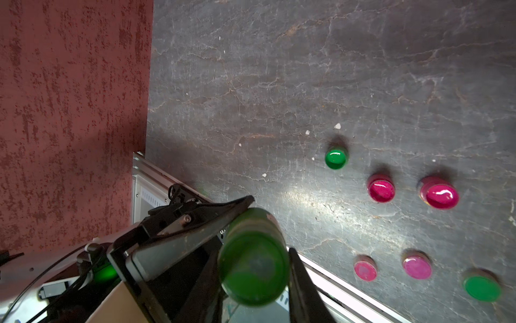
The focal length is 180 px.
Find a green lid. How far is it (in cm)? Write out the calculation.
Location: (252, 276)
Endpoints: (217, 262), (288, 252)
Apparent span = √((288 − 217)² + (262 − 252)²) = 72 px
Physical span ≈ 3.2 cm
Distance = focal length × physical span ÷ apparent span = 180 × 3.2 ÷ 72 = 8.0 cm
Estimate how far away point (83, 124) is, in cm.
46.2
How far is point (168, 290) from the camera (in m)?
0.12
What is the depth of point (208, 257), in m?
0.16
